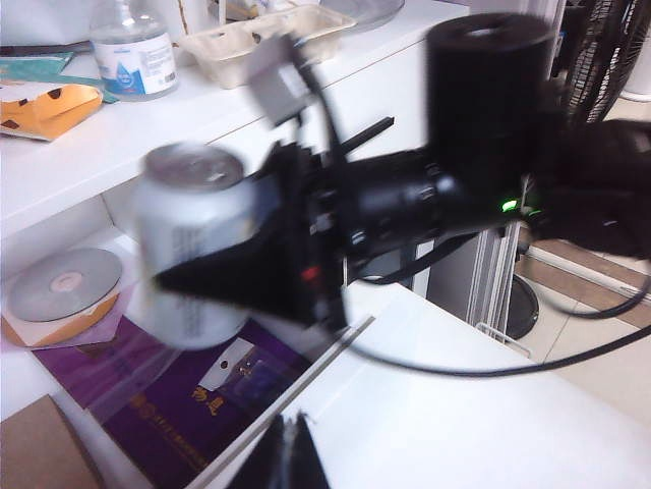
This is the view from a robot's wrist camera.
Estimate, in the real 3D scene, the distance from the silver disc at (66, 286) to pixel (472, 425). Answer: 49.7 centimeters
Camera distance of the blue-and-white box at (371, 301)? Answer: can't see any blue-and-white box
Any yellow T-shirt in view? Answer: nope
